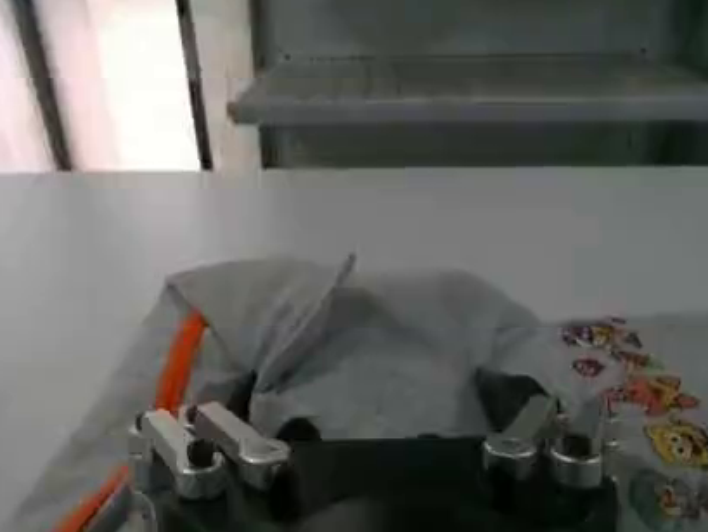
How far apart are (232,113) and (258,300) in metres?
0.81

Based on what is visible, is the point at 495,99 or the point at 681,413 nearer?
the point at 681,413

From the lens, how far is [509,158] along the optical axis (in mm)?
1360

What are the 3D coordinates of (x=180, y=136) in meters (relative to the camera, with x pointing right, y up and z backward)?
(-0.499, 0.373, -1.654)

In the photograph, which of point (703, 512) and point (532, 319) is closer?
point (703, 512)

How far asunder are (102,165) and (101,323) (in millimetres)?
1613

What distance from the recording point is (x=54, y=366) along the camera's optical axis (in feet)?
0.84

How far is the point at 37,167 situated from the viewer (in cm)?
178.5

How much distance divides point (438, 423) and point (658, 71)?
1187 mm

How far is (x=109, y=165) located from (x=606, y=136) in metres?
1.38

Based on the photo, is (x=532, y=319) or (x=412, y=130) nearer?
(x=532, y=319)

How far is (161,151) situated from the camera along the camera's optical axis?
1685mm

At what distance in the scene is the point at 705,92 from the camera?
0.99m

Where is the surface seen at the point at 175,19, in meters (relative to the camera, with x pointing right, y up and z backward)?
(-0.469, 0.644, -1.503)

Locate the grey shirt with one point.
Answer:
(523, 364)

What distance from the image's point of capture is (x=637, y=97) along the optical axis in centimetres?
96.9

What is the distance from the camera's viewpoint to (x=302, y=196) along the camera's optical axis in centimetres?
43.4

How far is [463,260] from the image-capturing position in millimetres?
340
